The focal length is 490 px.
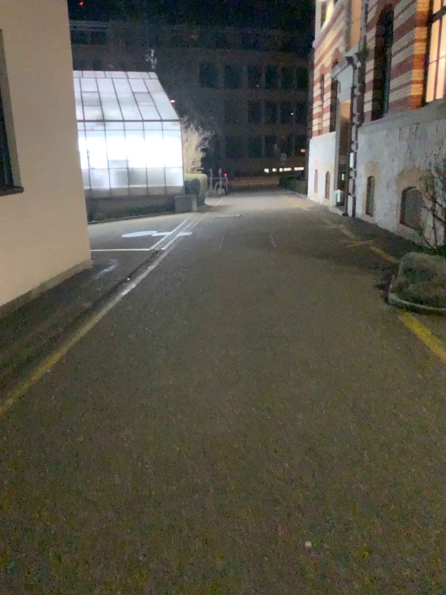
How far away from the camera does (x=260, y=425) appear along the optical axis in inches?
117

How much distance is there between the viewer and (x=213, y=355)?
4141 mm

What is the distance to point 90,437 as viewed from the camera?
2930 mm

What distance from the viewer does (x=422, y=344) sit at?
4.14 m

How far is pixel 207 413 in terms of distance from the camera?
3146 mm

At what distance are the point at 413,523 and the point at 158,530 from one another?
1.10 meters

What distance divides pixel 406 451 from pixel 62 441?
1946 mm

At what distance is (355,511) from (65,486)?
4.64ft

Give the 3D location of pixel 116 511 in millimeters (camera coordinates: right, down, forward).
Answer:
(-488, 1015, 2264)

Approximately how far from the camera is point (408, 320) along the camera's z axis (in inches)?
185

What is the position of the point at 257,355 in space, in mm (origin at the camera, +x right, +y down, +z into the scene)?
(299, 539, 4094)

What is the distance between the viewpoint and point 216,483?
2.44 metres

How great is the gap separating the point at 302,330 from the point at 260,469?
7.39ft

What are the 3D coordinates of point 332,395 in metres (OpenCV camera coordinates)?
(0.74, 0.70, 3.32)

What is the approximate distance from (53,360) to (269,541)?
8.99 ft

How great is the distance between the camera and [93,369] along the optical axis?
156 inches

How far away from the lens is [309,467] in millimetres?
2533

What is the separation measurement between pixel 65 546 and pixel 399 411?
2054mm
